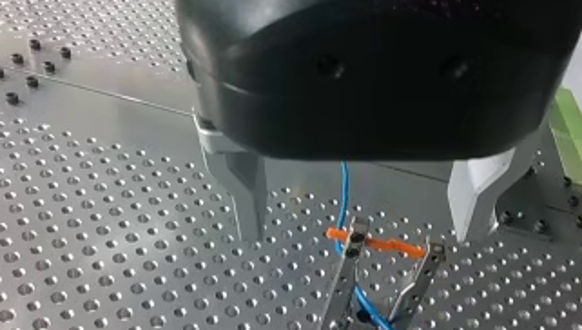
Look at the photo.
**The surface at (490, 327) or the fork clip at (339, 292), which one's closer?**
the fork clip at (339, 292)

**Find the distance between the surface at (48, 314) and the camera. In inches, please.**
12.7 in

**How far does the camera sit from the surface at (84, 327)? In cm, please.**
32.0 cm

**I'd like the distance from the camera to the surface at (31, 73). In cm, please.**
51.3 cm

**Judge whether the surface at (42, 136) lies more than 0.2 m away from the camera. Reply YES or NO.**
YES

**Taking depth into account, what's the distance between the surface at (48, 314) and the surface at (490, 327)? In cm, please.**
28.2 cm

